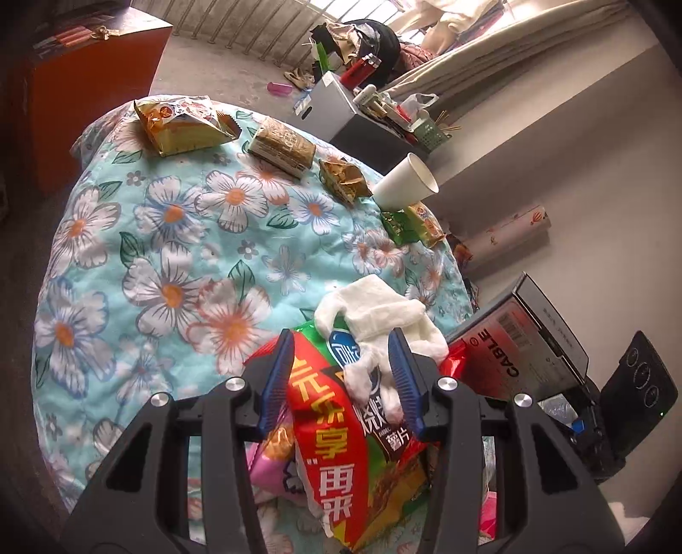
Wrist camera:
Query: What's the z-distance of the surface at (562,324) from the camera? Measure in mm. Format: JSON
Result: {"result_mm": 119}
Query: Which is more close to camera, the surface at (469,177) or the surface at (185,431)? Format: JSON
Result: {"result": "surface at (185,431)"}
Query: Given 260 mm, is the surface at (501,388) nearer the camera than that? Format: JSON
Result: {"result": true}
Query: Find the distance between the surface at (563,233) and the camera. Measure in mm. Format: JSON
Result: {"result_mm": 1257}
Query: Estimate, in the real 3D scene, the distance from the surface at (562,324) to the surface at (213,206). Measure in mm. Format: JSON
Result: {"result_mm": 270}
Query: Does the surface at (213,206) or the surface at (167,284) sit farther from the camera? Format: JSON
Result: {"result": "surface at (213,206)"}
